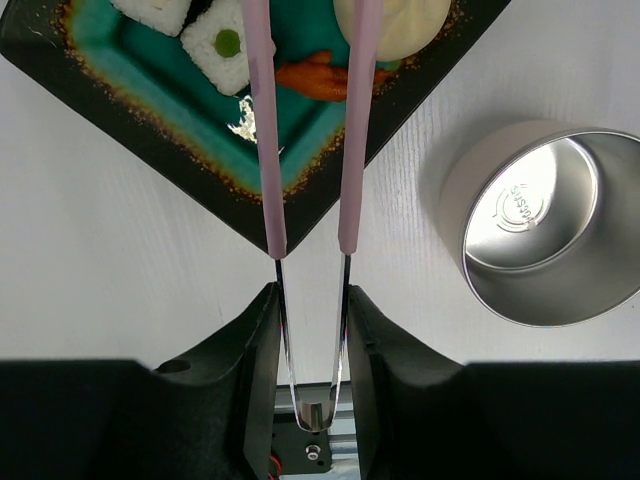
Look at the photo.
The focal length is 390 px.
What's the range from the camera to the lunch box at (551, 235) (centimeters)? 27.1 centimeters
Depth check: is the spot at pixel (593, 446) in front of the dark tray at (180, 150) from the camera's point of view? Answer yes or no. yes
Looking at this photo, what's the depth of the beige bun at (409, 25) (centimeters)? 18.8 centimeters
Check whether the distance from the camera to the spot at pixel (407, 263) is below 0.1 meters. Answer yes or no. no
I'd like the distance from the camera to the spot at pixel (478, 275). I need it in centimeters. 26.4 centimeters
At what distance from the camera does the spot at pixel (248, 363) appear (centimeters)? 7.6 centimeters
